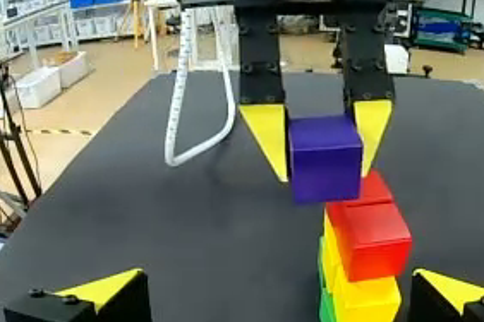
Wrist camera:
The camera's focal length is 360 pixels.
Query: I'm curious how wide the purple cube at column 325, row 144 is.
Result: I'd estimate 30 millimeters.
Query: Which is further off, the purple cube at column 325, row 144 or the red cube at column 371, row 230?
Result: The red cube lies farther out.
